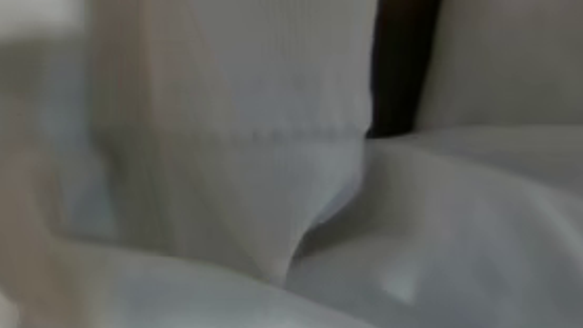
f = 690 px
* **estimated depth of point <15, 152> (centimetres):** 9.2
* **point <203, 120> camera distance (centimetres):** 8.7
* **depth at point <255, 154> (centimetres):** 8.8
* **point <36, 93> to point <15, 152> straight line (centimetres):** 0.9
